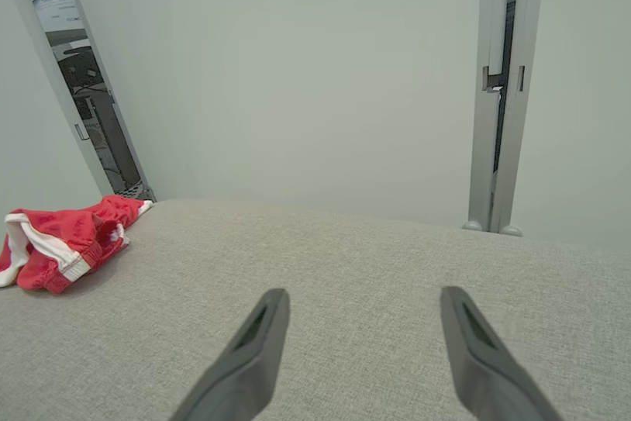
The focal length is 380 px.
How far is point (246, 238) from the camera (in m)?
0.45
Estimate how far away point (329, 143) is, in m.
0.79
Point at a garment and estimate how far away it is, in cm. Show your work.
Position in the image: (62, 243)
Edges: (37, 211), (49, 290)
Apparent size = √((49 - 37)² + (290 - 211)²) = 80 px
Real size ≈ 8.0 cm
Depth = focal length · real size / apparent size = 380 · 8.0 / 80 = 38.0 cm
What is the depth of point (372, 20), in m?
0.63
